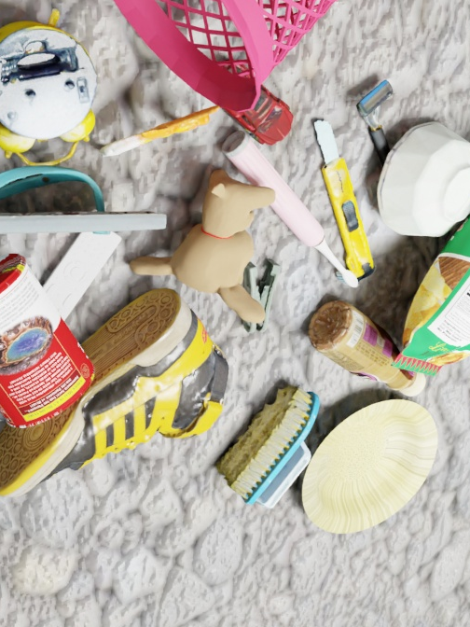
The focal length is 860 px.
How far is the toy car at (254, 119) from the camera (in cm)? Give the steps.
Edge pixels: (223, 108), (291, 128)
Real span across the line of sight ≈ 6.2 cm
Span in the image = sqrt((291 - 223)^2 + (128 - 108)^2) = 71 px
Depth = focal length * real span / span in the image = 860 * 6.2 / 71 = 75.1 cm
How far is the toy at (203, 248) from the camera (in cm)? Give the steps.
Edge pixels: (130, 261), (265, 318)
Real span across the line of sight ≈ 13.0 cm
Span in the image = sqrt((265 - 130)^2 + (318 - 261)^2) = 147 px
Depth = focal length * real span / span in the image = 860 * 13.0 / 147 = 76.1 cm
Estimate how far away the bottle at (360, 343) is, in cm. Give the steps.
Edge pixels: (312, 313), (425, 387)
Real span across the line of sight ≈ 14.5 cm
Span in the image = sqrt((425 - 312)^2 + (387 - 313)^2) = 135 px
Depth = focal length * real span / span in the image = 860 * 14.5 / 135 = 92.4 cm
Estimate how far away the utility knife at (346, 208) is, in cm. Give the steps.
Edge pixels: (319, 118), (364, 278)
Real span across the line of sight ≈ 16.6 cm
Span in the image = sqrt((364 - 319)^2 + (278 - 118)^2) = 166 px
Depth = focal length * real span / span in the image = 860 * 16.6 / 166 = 86.0 cm
